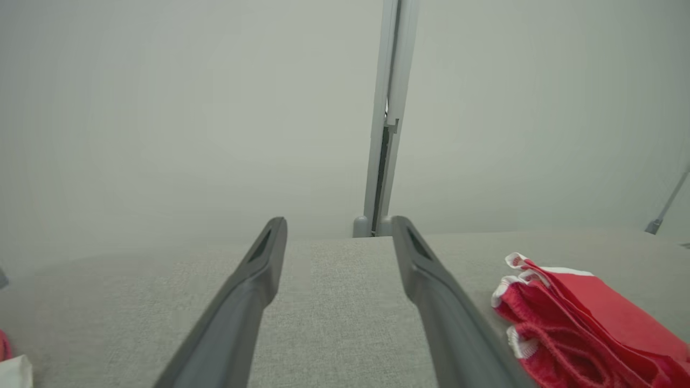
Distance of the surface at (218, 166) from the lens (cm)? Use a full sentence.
From where the picture was taken, the surface at (218, 166) is about 61.7 cm away.
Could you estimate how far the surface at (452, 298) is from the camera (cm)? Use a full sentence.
The surface at (452, 298) has a depth from the camera of 7.0 cm.
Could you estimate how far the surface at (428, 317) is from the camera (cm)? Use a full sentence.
The z-distance from the camera to the surface at (428, 317) is 7.4 cm.
